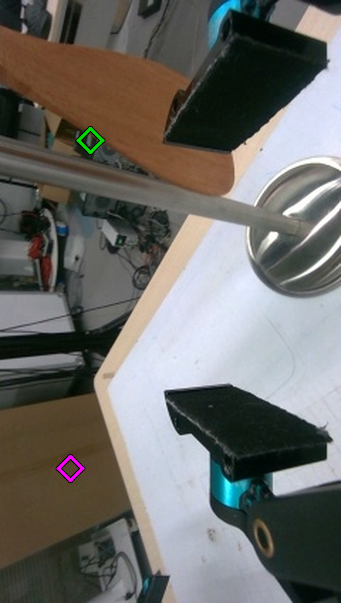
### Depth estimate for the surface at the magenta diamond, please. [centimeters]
about 178.3 centimeters

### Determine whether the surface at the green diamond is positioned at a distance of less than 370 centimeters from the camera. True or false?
true

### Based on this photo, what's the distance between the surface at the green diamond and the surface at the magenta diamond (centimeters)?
about 181.6 centimeters

